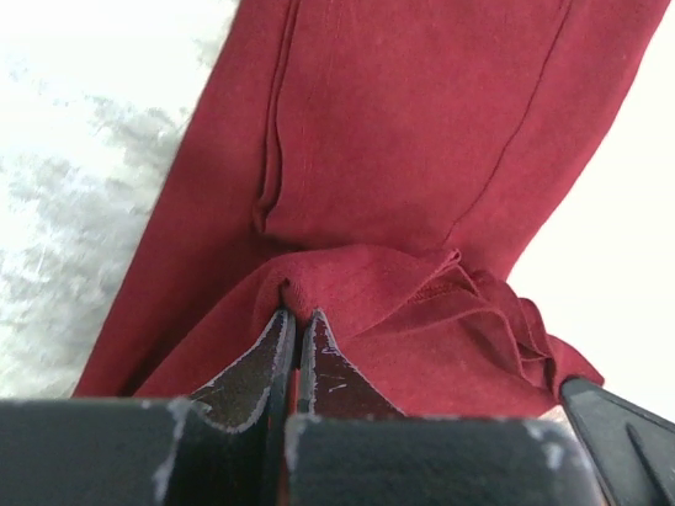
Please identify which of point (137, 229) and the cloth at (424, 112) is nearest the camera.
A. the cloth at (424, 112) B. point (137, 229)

B

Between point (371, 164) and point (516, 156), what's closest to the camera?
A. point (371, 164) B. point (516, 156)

A

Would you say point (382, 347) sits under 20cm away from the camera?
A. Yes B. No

B

